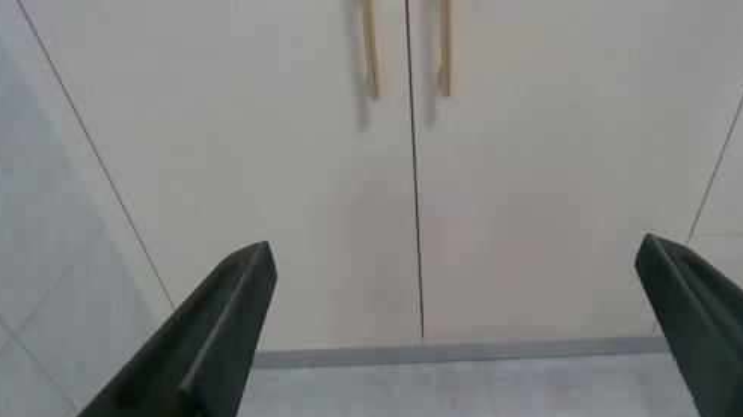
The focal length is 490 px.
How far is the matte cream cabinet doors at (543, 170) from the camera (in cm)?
68.1
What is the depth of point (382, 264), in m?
0.770
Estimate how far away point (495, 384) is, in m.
0.959
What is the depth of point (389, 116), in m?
0.610
